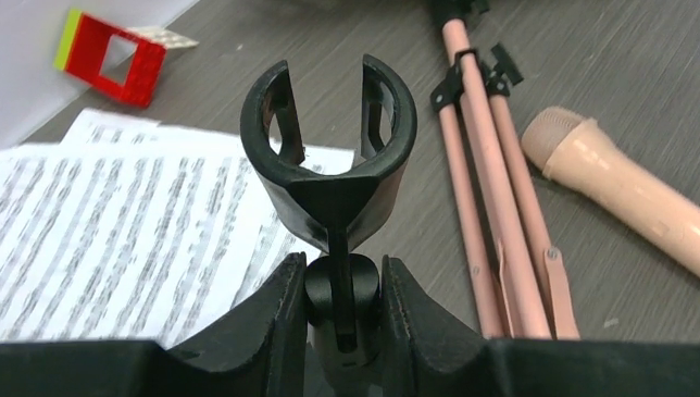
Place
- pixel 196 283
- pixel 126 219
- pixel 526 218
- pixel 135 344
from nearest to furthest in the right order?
pixel 135 344 < pixel 526 218 < pixel 196 283 < pixel 126 219

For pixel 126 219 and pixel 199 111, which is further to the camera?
pixel 199 111

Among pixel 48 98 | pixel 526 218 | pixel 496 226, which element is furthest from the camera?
pixel 48 98

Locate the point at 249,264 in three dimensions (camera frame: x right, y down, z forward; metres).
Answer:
(-0.076, 0.050, 0.353)

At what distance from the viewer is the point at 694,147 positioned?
1.145ft

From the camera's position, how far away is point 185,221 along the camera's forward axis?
386mm

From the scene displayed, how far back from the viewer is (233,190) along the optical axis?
39.5cm

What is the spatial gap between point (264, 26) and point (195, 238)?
25.9cm

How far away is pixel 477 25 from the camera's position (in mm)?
457

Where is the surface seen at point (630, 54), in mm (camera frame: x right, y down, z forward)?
(243, -124, 407)

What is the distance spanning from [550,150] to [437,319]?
0.27 m

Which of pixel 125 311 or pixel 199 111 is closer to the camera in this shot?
pixel 125 311

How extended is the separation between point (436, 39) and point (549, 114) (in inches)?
6.51

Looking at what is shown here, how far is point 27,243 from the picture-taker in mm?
400

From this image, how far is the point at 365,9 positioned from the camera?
0.50 m

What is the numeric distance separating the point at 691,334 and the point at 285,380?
0.29 metres

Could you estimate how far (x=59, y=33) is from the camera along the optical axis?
0.48 metres

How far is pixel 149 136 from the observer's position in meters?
0.44

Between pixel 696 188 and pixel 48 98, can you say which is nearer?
pixel 696 188

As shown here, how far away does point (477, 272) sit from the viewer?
1.011ft

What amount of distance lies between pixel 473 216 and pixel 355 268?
0.725 feet

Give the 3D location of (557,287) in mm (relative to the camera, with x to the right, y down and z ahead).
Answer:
(123, 53, 277)

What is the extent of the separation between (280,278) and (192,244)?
0.27 m
